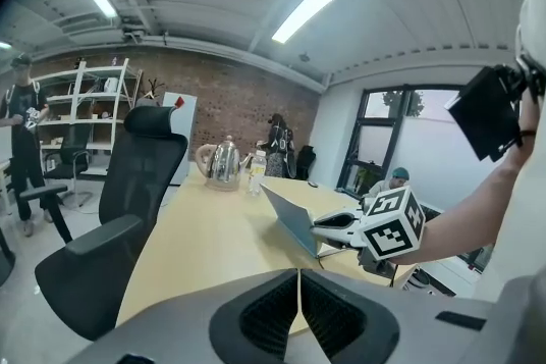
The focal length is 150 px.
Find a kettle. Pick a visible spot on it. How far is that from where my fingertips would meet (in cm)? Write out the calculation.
Where the fingertips would meet: pixel (306, 266), depth ≈ 11.0 cm
Kettle: pixel (223, 165), depth ≈ 63.1 cm
Forward = object depth - fingertip depth = 63.1 - 11.0 = 52.1 cm
Right of the fingertips ≈ -32.5 cm
Down from the fingertips ≈ -18.7 cm
Total distance = sqrt(forward^2 + right^2 + down^2) = sqrt(52.1^2 + (-32.5)^2 + (-18.7)^2) = 64.2 cm
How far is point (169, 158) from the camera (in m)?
0.572
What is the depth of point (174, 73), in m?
2.000
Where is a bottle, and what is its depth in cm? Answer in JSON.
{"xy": [257, 171], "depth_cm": 64.4}
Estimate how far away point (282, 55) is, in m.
2.481
